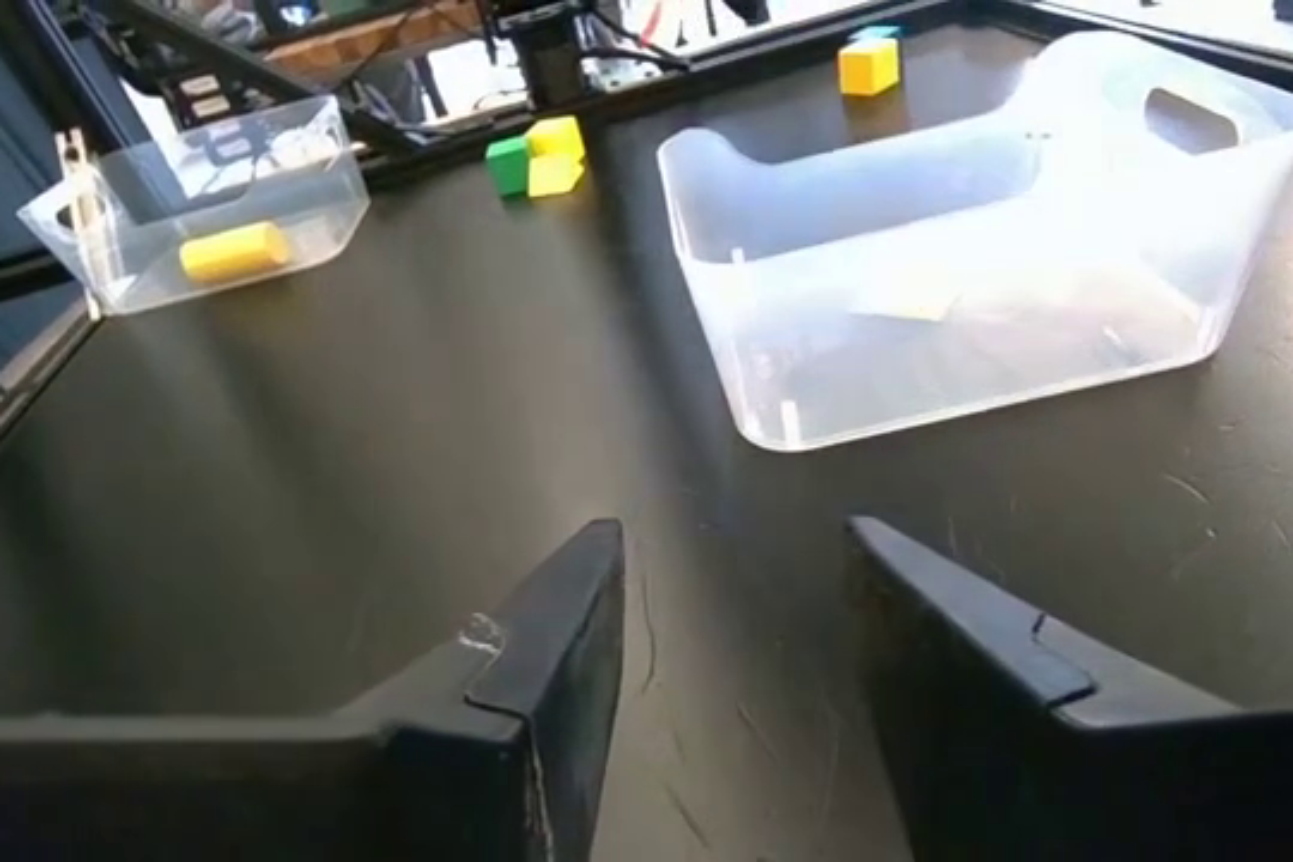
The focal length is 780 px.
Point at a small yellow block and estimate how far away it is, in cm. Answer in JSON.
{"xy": [867, 58], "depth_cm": 53.3}
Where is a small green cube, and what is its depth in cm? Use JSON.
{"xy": [506, 156], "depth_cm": 52.0}
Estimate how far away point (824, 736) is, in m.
0.198
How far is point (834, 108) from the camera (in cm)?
53.3
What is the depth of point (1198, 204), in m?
0.235
